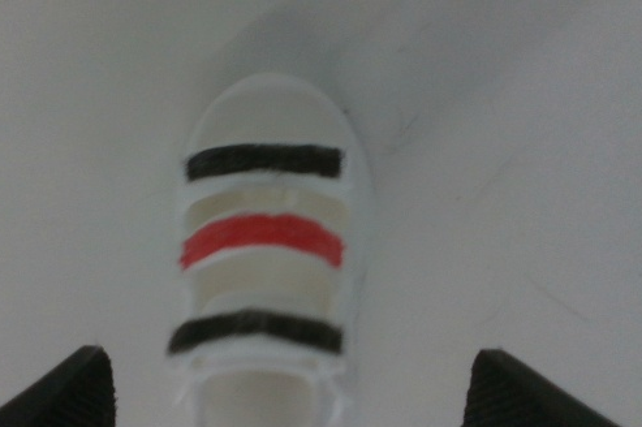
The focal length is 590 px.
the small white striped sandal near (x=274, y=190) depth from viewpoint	15.6 centimetres
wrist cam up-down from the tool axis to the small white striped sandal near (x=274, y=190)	Up 2.7 centimetres
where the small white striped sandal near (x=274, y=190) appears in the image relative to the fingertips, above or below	Above
